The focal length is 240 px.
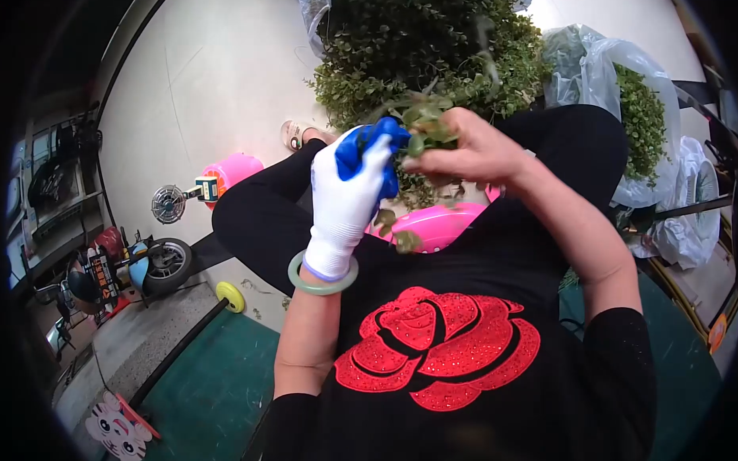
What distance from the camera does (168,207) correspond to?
512 mm

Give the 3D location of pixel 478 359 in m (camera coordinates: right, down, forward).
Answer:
(0.091, 0.109, 0.169)

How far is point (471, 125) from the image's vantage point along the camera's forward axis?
7.25 inches

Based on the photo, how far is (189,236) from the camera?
1111 millimetres

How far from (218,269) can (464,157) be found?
1.342 metres

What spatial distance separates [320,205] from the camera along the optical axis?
21.0cm

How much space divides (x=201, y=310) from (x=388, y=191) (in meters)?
1.390

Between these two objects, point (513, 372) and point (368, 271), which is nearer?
point (513, 372)

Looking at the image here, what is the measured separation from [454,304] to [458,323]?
0.027 m

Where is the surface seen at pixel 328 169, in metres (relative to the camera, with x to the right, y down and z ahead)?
(-0.034, -0.051, 0.197)

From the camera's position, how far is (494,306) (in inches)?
8.38

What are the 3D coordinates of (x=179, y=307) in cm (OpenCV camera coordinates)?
(-102.5, 41.5, 96.3)

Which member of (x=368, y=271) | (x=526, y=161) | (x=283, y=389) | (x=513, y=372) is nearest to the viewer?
(x=513, y=372)

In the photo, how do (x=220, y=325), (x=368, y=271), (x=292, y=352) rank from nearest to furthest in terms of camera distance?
(x=292, y=352), (x=368, y=271), (x=220, y=325)

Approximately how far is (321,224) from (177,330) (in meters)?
1.290

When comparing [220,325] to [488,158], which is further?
[220,325]

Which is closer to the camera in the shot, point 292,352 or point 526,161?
point 526,161

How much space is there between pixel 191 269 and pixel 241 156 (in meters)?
0.794

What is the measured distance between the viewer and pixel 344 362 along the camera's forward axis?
0.212 meters

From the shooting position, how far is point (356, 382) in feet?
0.600

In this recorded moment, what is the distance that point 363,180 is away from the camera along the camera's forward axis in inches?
7.51

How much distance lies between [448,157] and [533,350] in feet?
0.597

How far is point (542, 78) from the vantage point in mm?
480
